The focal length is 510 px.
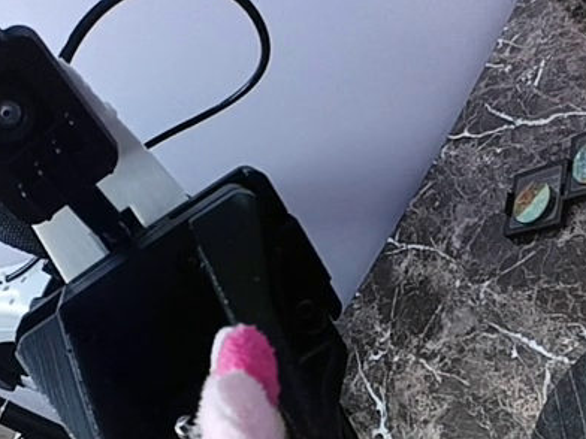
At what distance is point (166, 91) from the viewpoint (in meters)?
0.61

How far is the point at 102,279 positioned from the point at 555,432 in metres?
0.23

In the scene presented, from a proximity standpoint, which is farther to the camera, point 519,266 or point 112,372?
point 519,266

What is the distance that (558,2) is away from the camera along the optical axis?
556mm

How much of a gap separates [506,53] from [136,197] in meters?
0.61

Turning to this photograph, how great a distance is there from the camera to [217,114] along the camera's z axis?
2.077 ft

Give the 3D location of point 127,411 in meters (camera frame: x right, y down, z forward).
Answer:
(-0.049, 0.057, 0.139)

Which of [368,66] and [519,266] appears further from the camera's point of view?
[368,66]

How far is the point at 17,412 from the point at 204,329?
68.7 centimetres

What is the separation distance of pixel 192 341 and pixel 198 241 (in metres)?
0.04

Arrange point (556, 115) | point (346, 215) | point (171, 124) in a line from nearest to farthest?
point (556, 115), point (171, 124), point (346, 215)

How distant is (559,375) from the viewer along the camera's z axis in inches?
13.21

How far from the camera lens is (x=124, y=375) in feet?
0.50

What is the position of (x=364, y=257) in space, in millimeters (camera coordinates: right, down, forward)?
(99, 52, 707)

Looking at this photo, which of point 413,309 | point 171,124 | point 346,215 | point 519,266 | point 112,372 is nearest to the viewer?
point 112,372

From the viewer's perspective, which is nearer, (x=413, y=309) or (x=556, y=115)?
(x=556, y=115)

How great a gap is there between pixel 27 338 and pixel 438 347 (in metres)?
0.42

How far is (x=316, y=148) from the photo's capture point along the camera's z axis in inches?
26.17

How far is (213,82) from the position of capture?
624 mm

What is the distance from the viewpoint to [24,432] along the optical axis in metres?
0.66

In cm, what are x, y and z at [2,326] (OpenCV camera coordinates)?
(-23.8, 8.5, 36.5)

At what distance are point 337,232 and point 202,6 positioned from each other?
0.34 m

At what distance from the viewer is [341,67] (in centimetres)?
65.1
